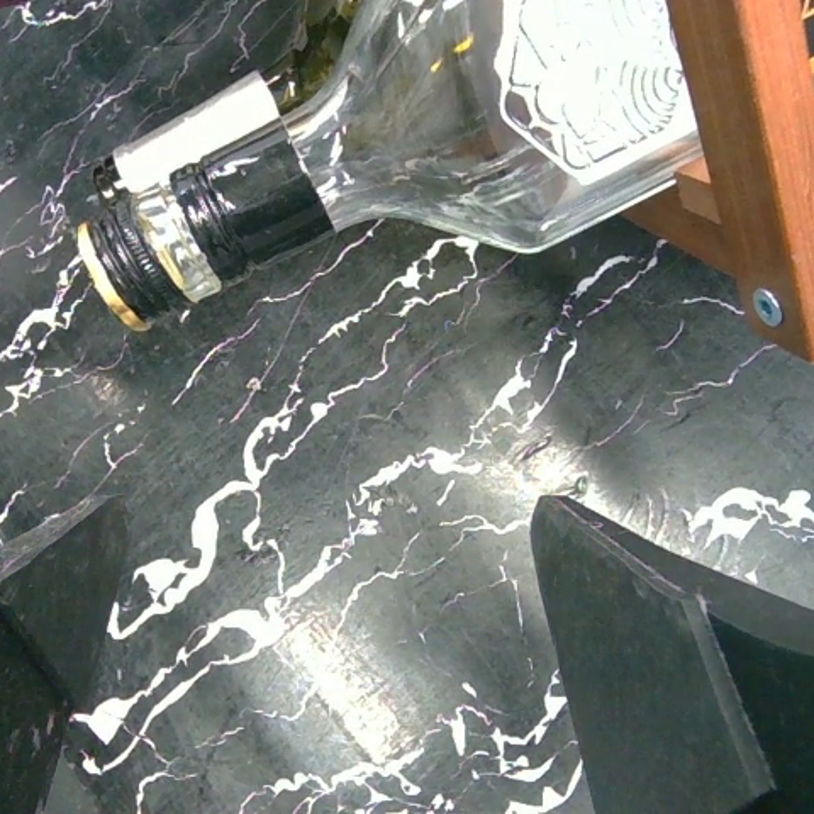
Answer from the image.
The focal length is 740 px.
Prompt: How far do I need to slide sideways to line up with the rack at 789,189?
(A) right 0.074 m
(B) left 0.074 m
Response: A

